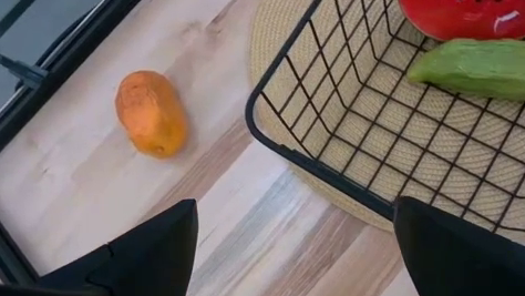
<question>Tell me how far the end effector's fingertips are from the bumpy green vegetable. Report lengths in inches. Format: JSON</question>
<answer>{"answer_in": 10.3}</answer>
<question>Estimate how much forward motion is left before the fingertips come level with the watermelon slice. Report lengths in inches. Format: JSON</question>
<answer>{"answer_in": 8.4}</answer>
<question>sideways and vertical correction to aim the gripper at the watermelon slice in inches? Format: JSON Count right and down as positive.</question>
<answer>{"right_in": 7.0, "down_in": -2.8}</answer>
